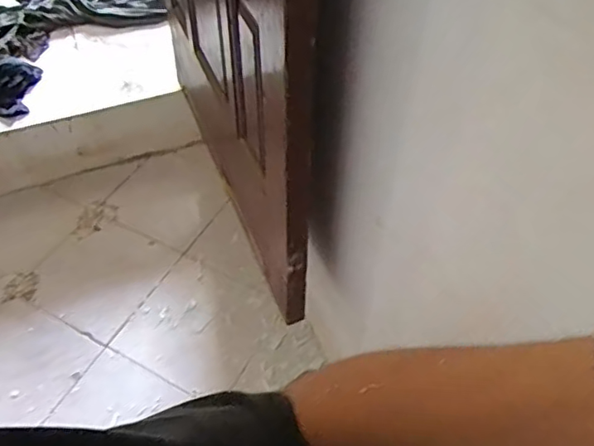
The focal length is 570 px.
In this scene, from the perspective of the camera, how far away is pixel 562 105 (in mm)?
426

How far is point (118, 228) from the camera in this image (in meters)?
1.537

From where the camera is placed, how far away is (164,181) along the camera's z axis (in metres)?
1.670

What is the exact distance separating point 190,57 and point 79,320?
2.273 feet

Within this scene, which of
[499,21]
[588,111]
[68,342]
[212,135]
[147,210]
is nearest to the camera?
[588,111]

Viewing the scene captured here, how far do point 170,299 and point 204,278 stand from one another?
0.316 feet

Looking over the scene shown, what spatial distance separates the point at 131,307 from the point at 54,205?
437 millimetres

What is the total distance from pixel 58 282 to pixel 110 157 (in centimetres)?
40.7

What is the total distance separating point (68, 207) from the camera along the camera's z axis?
1.568 m

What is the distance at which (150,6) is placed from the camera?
1.878 m

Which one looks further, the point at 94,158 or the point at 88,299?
the point at 94,158

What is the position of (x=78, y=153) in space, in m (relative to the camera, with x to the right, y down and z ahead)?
(-0.622, -0.197, 1.613)

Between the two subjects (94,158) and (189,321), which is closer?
(189,321)

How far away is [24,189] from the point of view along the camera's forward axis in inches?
63.67

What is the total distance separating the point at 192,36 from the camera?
1.197 meters

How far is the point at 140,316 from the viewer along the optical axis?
1350 mm

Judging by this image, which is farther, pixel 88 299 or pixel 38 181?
pixel 38 181

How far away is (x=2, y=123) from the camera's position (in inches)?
58.06

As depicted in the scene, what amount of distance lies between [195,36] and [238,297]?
591mm

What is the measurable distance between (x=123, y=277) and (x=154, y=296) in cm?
11.9

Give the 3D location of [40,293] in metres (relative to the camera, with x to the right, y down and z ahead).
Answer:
(-0.640, 0.175, 1.412)

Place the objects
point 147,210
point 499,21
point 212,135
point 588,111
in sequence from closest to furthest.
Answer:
1. point 588,111
2. point 499,21
3. point 212,135
4. point 147,210

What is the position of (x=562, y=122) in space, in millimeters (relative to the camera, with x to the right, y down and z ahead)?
(197, -75, 430)
